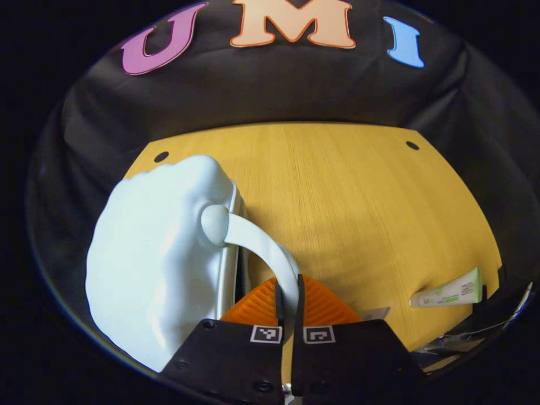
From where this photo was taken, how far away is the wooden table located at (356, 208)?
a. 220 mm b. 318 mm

b

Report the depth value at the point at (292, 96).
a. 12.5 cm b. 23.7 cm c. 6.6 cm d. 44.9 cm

d

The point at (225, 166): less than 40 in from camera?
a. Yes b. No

a

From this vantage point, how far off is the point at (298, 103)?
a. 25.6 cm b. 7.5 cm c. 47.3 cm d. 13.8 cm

c

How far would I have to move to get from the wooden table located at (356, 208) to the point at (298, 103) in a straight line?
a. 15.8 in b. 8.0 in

a

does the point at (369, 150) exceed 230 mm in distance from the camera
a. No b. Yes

b

